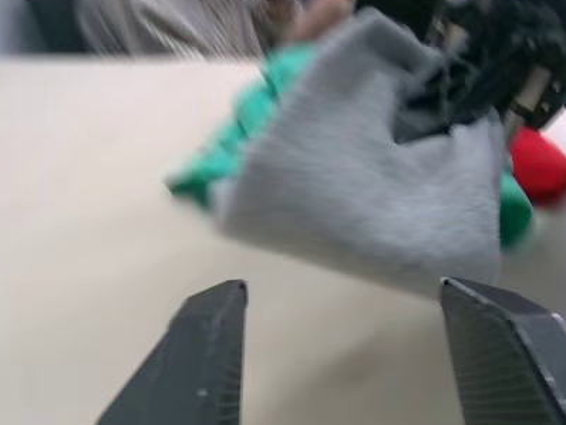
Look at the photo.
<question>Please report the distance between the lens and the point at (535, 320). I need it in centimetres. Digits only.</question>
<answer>7.1</answer>
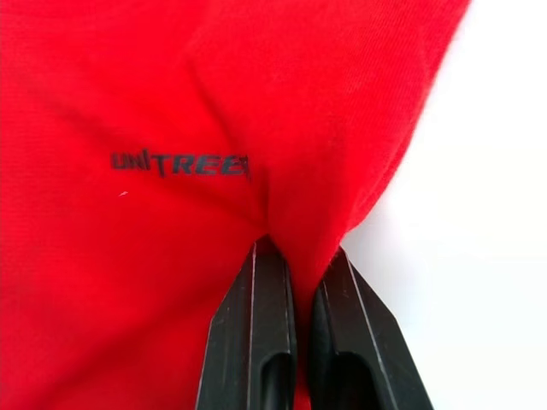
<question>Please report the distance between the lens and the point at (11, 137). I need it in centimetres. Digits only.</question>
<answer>9.6</answer>
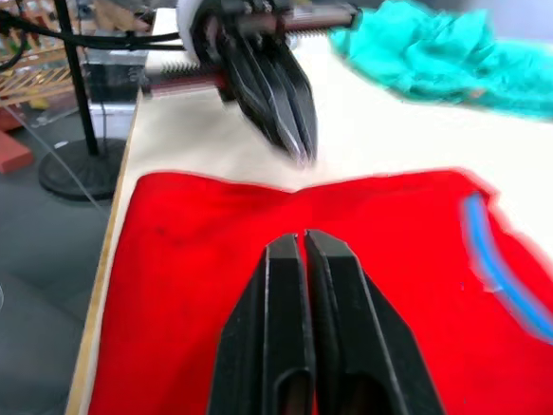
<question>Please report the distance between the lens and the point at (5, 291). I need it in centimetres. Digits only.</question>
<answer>29.1</answer>
